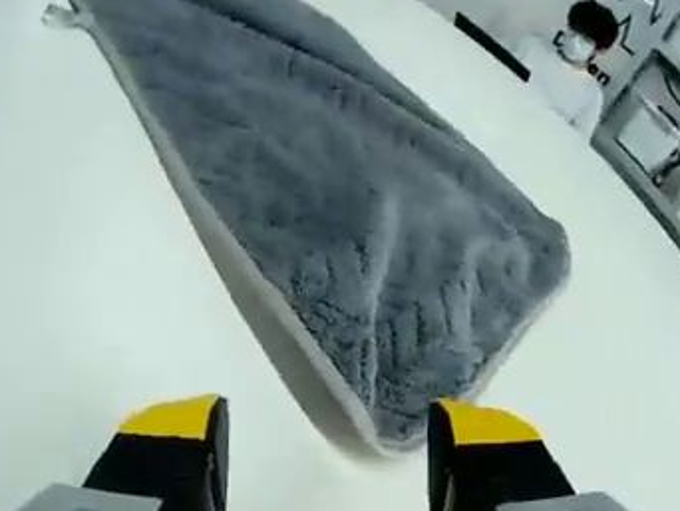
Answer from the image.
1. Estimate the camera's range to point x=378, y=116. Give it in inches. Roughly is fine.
13
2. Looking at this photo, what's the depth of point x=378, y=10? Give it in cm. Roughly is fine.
69
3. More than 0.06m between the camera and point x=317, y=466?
Yes.
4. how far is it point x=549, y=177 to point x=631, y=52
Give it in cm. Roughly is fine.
212
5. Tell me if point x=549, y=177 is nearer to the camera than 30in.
Yes.
